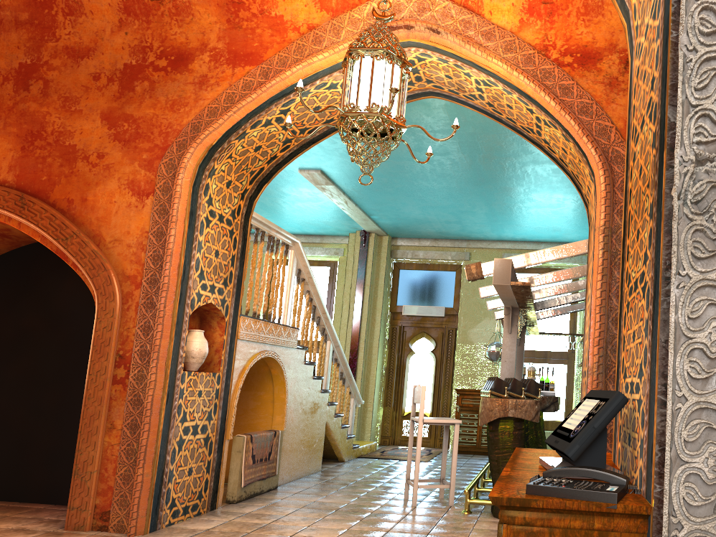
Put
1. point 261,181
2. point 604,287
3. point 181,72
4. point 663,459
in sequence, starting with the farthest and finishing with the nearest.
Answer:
point 261,181 → point 181,72 → point 604,287 → point 663,459

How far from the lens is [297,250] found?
833cm

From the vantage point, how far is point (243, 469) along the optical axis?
6819mm

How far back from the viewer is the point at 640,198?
2.18 metres

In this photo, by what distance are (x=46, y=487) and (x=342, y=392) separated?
176 inches

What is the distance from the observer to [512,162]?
8.35 metres

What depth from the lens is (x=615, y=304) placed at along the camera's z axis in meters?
4.59

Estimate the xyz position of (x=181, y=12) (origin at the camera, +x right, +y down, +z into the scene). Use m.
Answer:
(-1.55, -2.28, 6.22)

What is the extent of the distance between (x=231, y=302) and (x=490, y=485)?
4.22 m

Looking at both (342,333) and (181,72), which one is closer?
(181,72)

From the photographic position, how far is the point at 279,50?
597cm

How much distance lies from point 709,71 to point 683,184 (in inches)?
13.0

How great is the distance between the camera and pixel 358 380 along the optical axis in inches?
496

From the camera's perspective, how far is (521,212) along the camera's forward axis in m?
10.6

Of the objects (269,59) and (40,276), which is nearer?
(269,59)

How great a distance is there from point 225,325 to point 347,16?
3.14 meters

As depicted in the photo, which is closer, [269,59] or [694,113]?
[694,113]

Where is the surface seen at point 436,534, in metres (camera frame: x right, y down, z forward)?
(0.72, 2.39, 5.34)

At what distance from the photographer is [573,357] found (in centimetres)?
1196

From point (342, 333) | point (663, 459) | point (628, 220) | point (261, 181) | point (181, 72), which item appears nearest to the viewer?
point (663, 459)

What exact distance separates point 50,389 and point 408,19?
499 cm

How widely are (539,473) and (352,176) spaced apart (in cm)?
798

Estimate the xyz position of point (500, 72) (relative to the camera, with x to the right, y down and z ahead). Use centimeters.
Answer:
(119, -169, 529)
